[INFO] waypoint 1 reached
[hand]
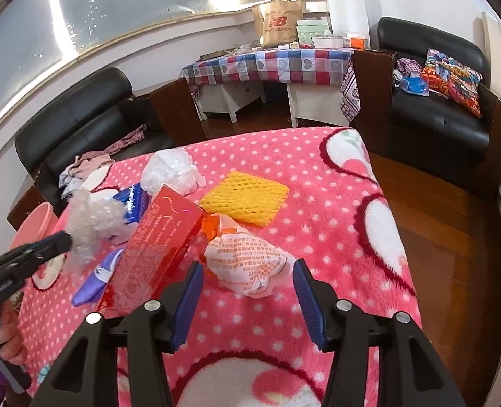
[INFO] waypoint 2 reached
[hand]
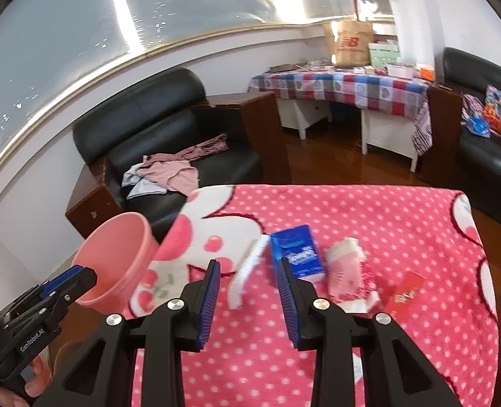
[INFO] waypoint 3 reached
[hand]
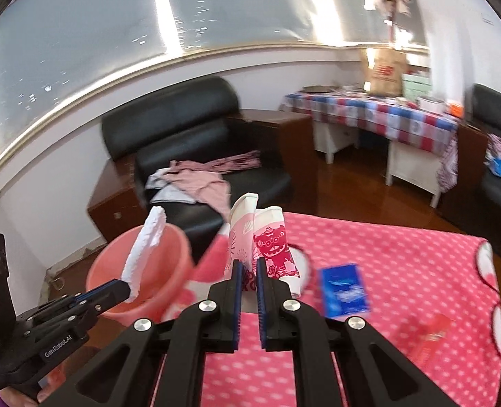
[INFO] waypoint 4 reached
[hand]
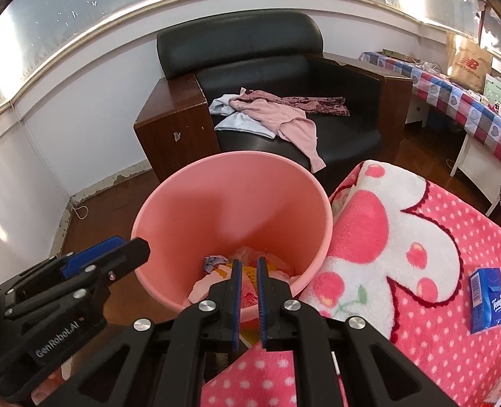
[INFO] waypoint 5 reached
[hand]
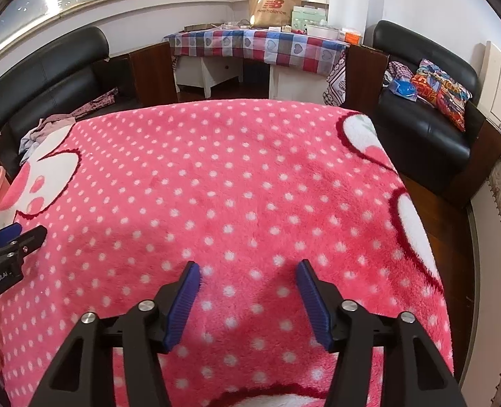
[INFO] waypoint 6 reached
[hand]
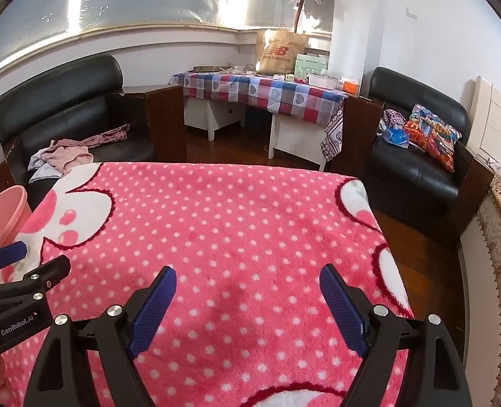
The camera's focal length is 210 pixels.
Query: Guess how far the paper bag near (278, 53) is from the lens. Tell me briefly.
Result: Looks like 1.235 m.
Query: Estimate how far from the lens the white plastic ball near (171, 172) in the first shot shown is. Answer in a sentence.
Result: Its depth is about 0.215 m.
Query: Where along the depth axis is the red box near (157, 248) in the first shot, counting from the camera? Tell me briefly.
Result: Somewhere near 0.136 m.
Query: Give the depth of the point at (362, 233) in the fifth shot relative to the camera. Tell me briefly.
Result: Roughly 0.131 m from the viewpoint.
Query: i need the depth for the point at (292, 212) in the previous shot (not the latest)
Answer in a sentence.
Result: That's 0.147 m.
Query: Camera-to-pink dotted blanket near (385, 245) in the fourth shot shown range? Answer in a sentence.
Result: It's roughly 0.190 m from the lens.
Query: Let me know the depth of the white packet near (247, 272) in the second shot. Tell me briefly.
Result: 0.235 m or so.
